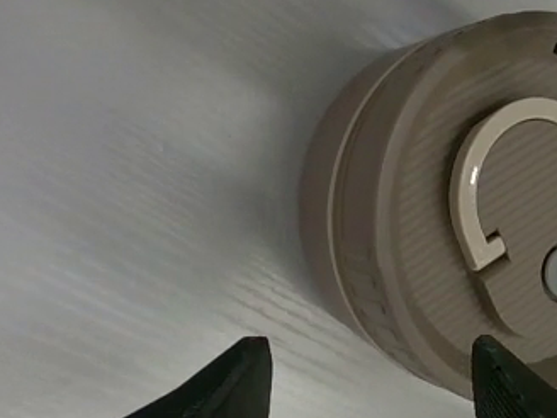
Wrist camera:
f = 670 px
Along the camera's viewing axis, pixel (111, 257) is 21.2 cm out.
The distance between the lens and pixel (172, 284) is 21.8 cm.
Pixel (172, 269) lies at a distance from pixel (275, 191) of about 4.2 cm.
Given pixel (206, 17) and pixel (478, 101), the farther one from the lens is pixel (206, 17).
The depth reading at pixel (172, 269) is 21.8 cm.
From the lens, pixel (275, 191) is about 22.6 cm away.
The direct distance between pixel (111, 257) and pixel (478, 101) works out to 11.9 cm.
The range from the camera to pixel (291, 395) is 23.4 cm.
